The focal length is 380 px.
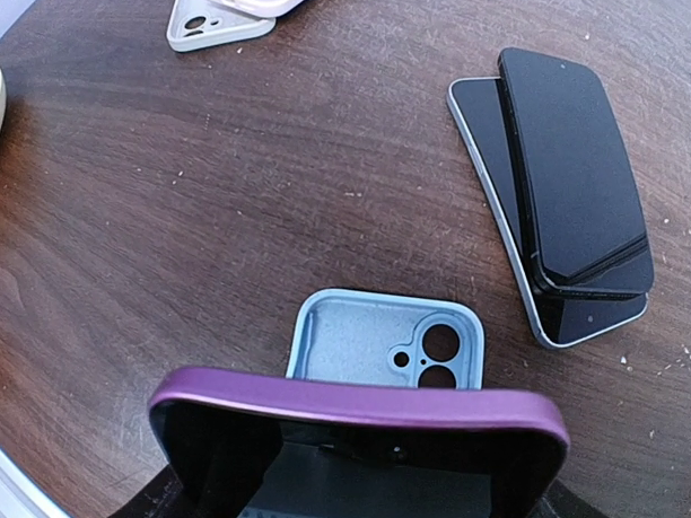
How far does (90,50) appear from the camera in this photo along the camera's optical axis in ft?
0.757

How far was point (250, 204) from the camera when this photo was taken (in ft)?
0.589

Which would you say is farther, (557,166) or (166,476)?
(557,166)

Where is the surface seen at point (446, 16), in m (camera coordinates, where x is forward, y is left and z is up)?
(0.218, -0.069, 0.165)

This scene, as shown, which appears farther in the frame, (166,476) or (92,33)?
(92,33)

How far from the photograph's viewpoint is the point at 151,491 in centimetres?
6.3

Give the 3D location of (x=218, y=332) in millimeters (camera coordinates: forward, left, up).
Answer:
(161, 56, -32)

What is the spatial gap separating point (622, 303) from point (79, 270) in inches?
10.83

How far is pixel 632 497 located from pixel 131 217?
11.63 inches

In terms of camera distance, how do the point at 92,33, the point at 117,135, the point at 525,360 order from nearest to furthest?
the point at 525,360 → the point at 117,135 → the point at 92,33

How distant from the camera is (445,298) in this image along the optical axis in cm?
16.2

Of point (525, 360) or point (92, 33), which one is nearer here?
point (525, 360)

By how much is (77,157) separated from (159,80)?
0.073 m

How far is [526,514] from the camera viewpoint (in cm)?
6.3

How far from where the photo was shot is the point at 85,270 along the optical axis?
0.173m

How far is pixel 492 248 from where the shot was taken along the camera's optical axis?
16.8cm

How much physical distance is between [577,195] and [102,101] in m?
0.292

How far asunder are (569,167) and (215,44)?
0.739 feet

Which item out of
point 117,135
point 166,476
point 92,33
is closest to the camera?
point 166,476

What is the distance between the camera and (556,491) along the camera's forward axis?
0.059m

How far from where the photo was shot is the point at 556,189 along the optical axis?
158 millimetres

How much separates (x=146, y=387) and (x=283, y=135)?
142 mm

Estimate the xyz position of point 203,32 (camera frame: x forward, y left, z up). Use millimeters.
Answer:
(219, 98, 156)
